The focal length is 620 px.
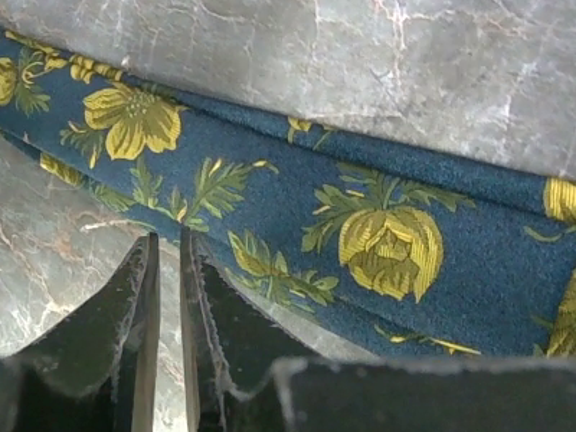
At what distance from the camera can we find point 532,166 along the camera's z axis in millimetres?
151

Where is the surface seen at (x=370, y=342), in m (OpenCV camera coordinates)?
(0.021, 0.033, 0.174)

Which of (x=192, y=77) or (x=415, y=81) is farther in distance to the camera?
(x=192, y=77)

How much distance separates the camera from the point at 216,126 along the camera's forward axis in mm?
190

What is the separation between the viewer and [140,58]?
0.679ft

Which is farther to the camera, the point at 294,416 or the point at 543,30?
the point at 543,30

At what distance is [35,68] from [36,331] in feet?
0.362

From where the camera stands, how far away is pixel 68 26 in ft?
0.736

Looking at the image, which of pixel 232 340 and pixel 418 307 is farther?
pixel 418 307

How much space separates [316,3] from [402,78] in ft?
0.108

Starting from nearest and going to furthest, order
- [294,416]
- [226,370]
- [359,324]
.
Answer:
[294,416], [226,370], [359,324]

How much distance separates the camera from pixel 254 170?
0.601 feet

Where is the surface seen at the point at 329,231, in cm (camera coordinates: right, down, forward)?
(1.0, 0.4, 17.2)

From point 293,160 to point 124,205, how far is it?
0.072 meters

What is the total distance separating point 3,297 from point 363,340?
6.69 inches

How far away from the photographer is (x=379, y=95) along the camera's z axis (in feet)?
0.547

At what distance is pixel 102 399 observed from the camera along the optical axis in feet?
0.202

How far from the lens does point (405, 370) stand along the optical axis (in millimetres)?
36

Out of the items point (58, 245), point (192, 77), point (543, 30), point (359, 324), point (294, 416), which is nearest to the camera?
point (294, 416)

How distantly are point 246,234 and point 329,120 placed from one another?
0.041 metres

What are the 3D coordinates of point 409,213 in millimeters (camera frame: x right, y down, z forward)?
(29, -1, 163)

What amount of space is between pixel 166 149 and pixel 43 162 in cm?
7.0

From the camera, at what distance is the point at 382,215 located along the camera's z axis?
166 millimetres
